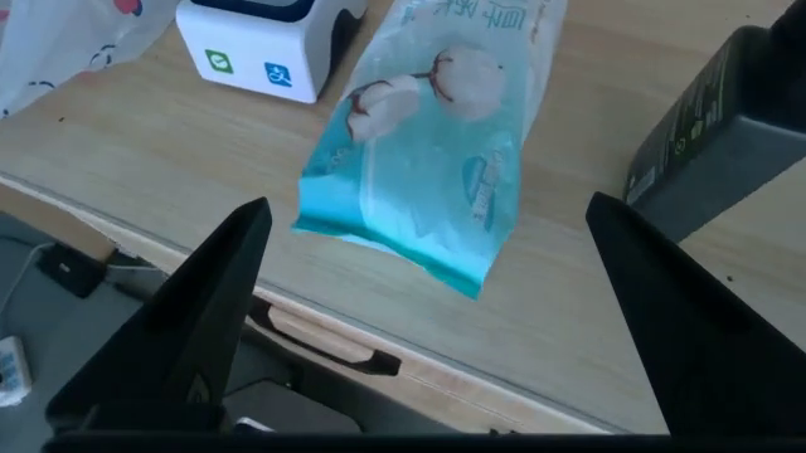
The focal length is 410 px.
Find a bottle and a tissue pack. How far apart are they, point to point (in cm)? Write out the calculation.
Bottle: at (718, 139), depth ≈ 16.9 cm
Tissue pack: at (428, 139), depth ≈ 19.7 cm
Offset in the image plane ≈ 11.8 cm
Depth offset = 19.7 - 16.9 = 2.8 cm
Total distance = sqrt(offset in the image plane^2 + depth offset^2) = sqrt(11.8^2 + 2.8^2) = 12.1 cm
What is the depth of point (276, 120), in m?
0.303
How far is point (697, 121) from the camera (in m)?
0.187
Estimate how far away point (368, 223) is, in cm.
19.5
